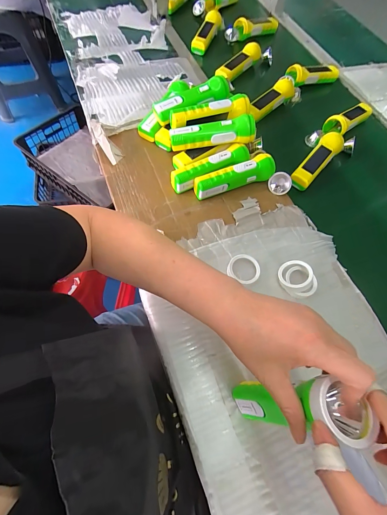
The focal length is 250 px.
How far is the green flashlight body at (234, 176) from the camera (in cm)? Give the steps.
Opposite edges: (194, 194), (274, 162)
Real span ≈ 16.9 cm
Span in pixels = √((274 - 194)² + (194 - 162)²) = 86 px
Distance from the camera = focal length · real span / span in pixels = 250 · 16.9 / 86 = 49.1 cm
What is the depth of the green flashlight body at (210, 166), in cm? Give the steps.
Opposite edges: (171, 185), (248, 150)
Real span ≈ 16.8 cm
Span in pixels = √((248 - 171)² + (185 - 150)²) = 85 px
Distance from the camera = focal length · real span / span in pixels = 250 · 16.8 / 85 = 49.4 cm
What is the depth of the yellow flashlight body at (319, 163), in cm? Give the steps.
Opposite edges: (341, 134), (293, 186)
Real span ≈ 14.5 cm
Span in pixels = √((341 - 293)² + (186 - 134)²) = 71 px
Distance from the camera = focal length · real span / span in pixels = 250 · 14.5 / 71 = 51.1 cm
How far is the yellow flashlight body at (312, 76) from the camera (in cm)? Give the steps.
Opposite edges: (285, 74), (338, 77)
Real span ≈ 13.4 cm
Span in pixels = √((338 - 285)² + (77 - 74)²) = 53 px
Distance from the camera = focal length · real span / span in pixels = 250 · 13.4 / 53 = 63.2 cm
